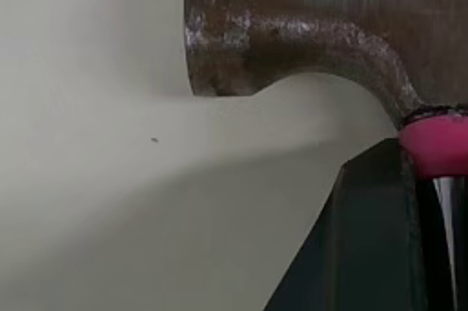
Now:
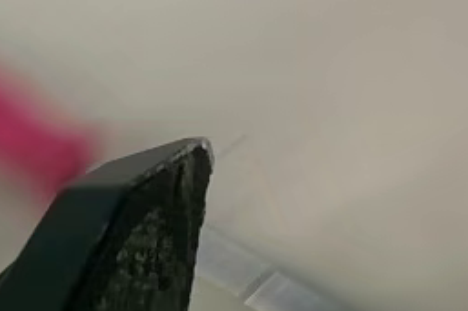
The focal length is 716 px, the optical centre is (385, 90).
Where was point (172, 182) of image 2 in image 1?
on the gripper
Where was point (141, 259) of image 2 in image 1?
on the gripper
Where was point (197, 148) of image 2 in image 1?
on the gripper
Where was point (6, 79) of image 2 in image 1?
out of view
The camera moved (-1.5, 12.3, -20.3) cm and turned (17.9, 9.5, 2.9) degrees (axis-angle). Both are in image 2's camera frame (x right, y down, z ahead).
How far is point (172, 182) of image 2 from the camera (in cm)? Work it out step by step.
Same point in image 1: it moves with the camera, so can't triangulate
Estimated depth ~ 8.8 cm
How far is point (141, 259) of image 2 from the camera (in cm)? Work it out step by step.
Same point in image 1: it moves with the camera, so can't triangulate
Estimated depth ~ 7.5 cm
